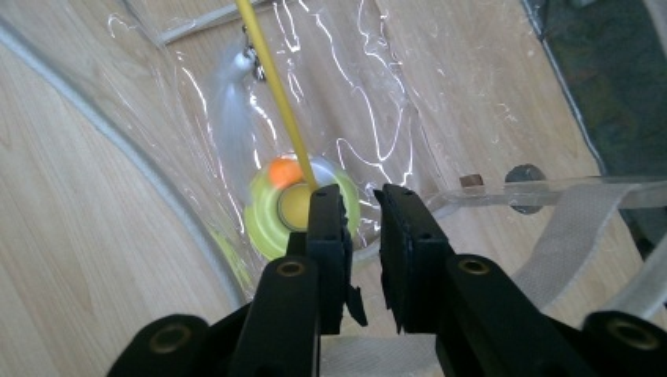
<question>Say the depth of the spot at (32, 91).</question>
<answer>27.1 centimeters</answer>
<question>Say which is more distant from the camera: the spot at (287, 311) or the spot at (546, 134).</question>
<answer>the spot at (546, 134)</answer>
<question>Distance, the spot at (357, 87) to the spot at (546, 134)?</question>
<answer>19.9 centimeters</answer>
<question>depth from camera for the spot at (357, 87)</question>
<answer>31.3 centimeters</answer>
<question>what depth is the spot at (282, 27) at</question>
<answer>30.4 centimeters</answer>
